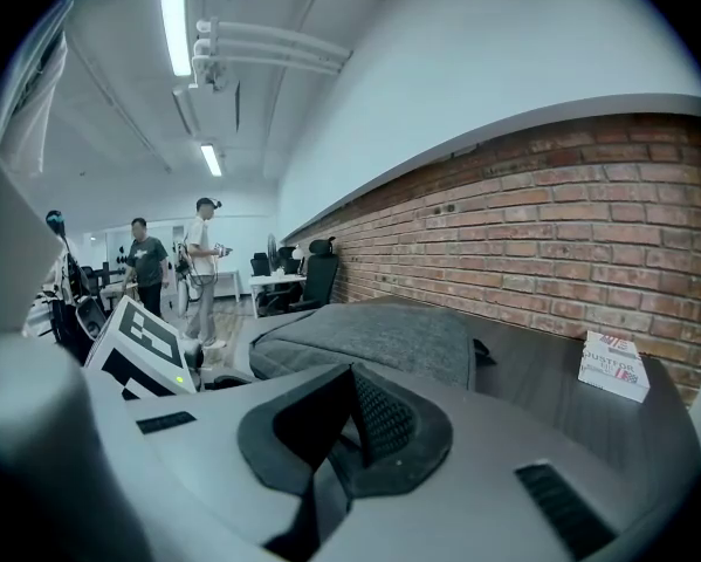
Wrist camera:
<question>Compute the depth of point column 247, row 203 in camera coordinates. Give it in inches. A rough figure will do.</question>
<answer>Roughly 147 in from the viewpoint.</answer>
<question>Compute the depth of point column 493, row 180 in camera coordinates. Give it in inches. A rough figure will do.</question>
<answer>Roughly 19 in from the viewpoint.</answer>
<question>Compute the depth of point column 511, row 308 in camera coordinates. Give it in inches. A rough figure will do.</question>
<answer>Roughly 19 in from the viewpoint.</answer>
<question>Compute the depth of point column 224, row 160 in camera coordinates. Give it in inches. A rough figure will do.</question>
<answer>Roughly 106 in from the viewpoint.</answer>
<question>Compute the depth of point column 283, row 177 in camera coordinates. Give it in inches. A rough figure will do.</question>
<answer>Roughly 126 in from the viewpoint.</answer>
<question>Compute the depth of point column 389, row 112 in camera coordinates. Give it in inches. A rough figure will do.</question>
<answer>Roughly 27 in from the viewpoint.</answer>
